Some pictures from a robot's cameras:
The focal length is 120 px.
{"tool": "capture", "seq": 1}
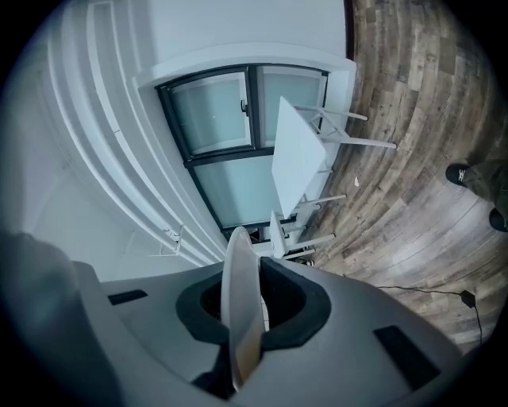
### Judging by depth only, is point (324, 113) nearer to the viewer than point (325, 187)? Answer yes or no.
yes

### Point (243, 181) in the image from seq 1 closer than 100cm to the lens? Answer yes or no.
no

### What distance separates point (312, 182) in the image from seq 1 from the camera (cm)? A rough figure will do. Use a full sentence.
Point (312, 182) in the image from seq 1 sits 167cm from the camera.

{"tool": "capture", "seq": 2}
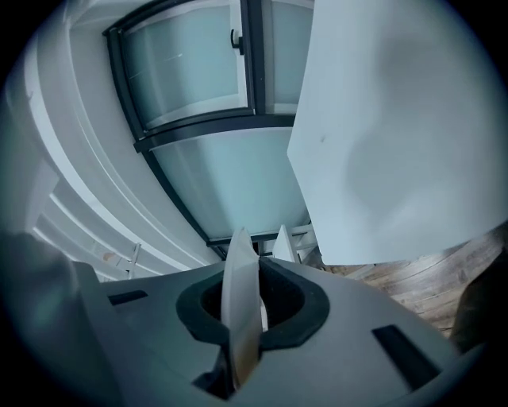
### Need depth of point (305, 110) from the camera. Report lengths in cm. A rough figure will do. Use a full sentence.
Point (305, 110) has a depth from the camera of 38cm.

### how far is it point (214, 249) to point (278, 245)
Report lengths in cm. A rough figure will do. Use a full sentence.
The estimated distance from point (278, 245) to point (214, 249) is 138cm.

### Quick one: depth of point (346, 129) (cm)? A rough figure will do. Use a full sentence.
The distance from the camera to point (346, 129) is 23cm.

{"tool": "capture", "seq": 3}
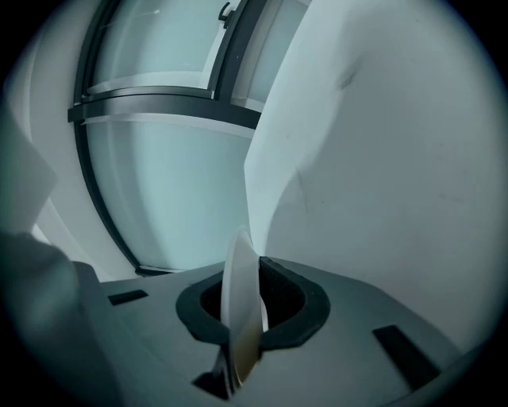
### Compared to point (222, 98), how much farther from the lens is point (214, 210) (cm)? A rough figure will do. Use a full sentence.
The camera's distance to point (214, 210) is greater than its distance to point (222, 98) by 39cm.

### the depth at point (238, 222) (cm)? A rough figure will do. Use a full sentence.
Seen from the camera, point (238, 222) lies at a depth of 83cm.

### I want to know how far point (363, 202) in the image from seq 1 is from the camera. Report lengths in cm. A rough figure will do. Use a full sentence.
The range from the camera to point (363, 202) in the image from seq 1 is 90cm.

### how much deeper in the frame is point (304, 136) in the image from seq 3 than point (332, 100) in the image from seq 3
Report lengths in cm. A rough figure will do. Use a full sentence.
Subtracting the depth of point (332, 100) in the image from seq 3 from that of point (304, 136) in the image from seq 3 gives 4cm.

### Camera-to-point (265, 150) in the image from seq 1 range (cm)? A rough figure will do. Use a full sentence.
The scene depth at point (265, 150) in the image from seq 1 is 132cm.

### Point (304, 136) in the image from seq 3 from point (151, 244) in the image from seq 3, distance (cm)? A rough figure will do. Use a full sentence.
In the real scene, point (304, 136) in the image from seq 3 and point (151, 244) in the image from seq 3 are separated by 126cm, point to point.

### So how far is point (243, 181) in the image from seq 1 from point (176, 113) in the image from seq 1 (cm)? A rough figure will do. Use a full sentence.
The actual distance between point (243, 181) in the image from seq 1 and point (176, 113) in the image from seq 1 is close to 116cm.

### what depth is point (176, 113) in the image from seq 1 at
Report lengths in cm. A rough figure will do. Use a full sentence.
The distance between the camera and point (176, 113) in the image from seq 1 comes out to 92cm.

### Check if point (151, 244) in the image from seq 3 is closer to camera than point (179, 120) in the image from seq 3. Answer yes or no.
no

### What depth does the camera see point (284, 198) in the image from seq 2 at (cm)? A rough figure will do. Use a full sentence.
Looking through the camera, point (284, 198) in the image from seq 2 is about 135cm away.

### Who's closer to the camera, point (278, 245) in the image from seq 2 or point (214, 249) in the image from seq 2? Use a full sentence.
Out of point (278, 245) in the image from seq 2 and point (214, 249) in the image from seq 2, closest to the camera is point (278, 245) in the image from seq 2.

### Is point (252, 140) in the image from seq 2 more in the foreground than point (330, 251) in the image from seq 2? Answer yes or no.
no

